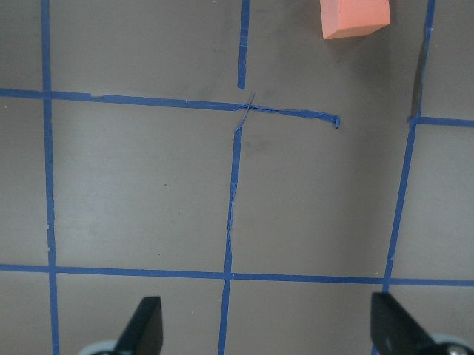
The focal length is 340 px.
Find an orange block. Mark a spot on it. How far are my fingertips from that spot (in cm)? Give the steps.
Where the fingertips would meet: pixel (264, 302), depth ≈ 16.0 cm
Orange block: pixel (346, 18), depth ≈ 38.1 cm
Ahead = object depth - fingertip depth = 38.1 - 16.0 = 22.1 cm
Right of the fingertips ≈ 10.8 cm
Down from the fingertips ≈ -23.7 cm
Straight-line distance = √(ahead² + right² + down²) = √(22.1² + 10.8² + (-23.7)²) = 34.2 cm
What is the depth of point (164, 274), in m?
0.495
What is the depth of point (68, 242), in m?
0.478
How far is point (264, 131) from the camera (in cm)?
46.0
